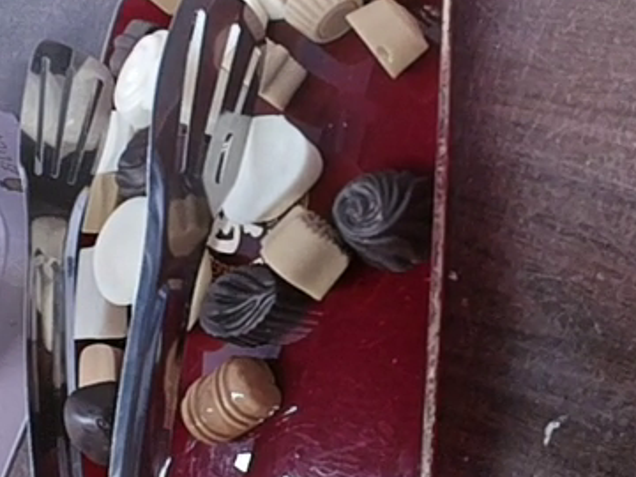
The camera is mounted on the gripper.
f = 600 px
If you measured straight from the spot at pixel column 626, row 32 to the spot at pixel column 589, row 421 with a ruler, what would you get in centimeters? Approx. 10.5 centimeters.
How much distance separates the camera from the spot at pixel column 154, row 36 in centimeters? Approx. 21.4 centimeters.
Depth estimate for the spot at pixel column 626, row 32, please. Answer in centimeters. Approx. 14.3 centimeters.
